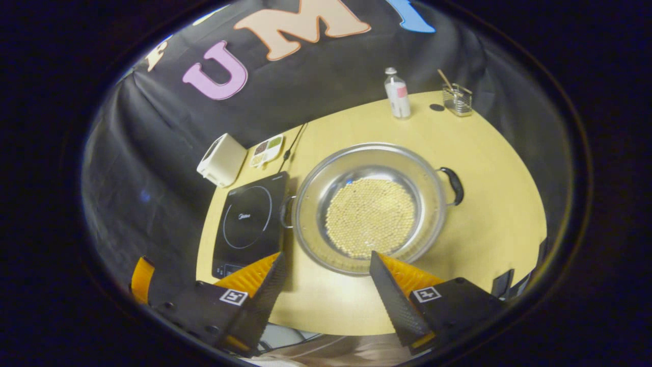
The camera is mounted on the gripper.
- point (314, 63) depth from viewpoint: 399 mm
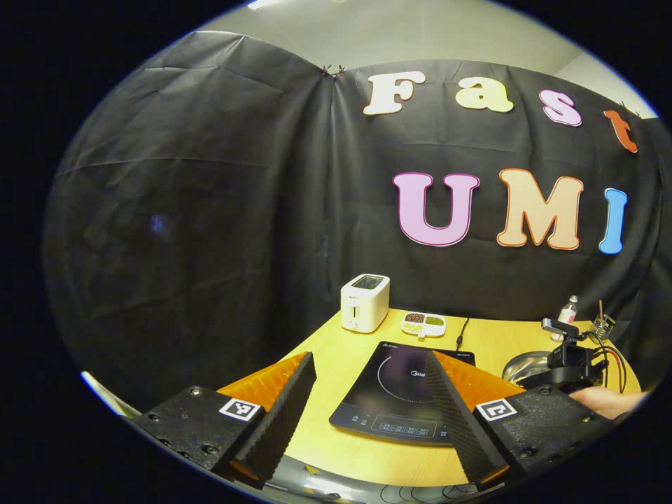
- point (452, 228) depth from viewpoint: 704 mm
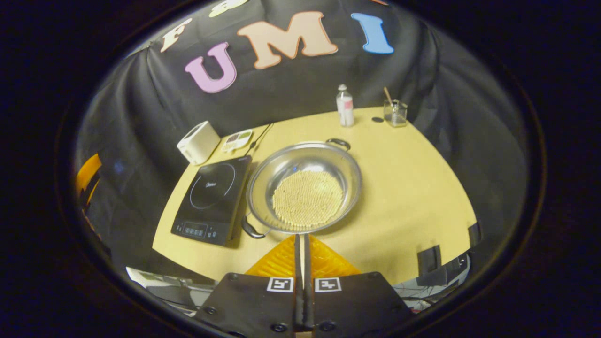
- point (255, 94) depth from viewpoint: 604 mm
